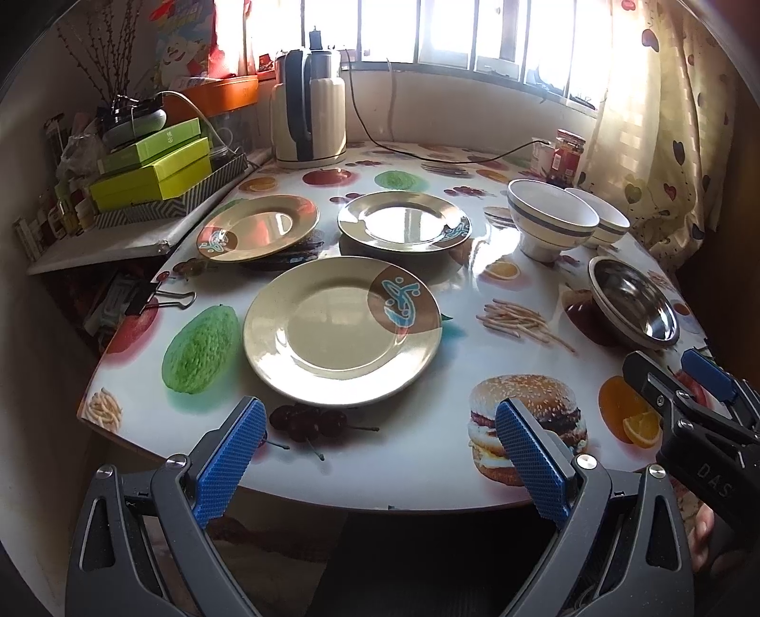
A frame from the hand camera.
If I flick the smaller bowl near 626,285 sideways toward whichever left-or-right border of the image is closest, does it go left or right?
Right.
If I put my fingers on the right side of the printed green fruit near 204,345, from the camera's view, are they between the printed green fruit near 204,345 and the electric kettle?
Yes.
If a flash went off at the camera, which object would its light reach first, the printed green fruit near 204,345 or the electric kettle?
The printed green fruit.
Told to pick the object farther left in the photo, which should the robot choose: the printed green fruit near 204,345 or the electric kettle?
The printed green fruit.
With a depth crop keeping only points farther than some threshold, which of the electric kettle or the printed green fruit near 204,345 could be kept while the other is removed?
The electric kettle.
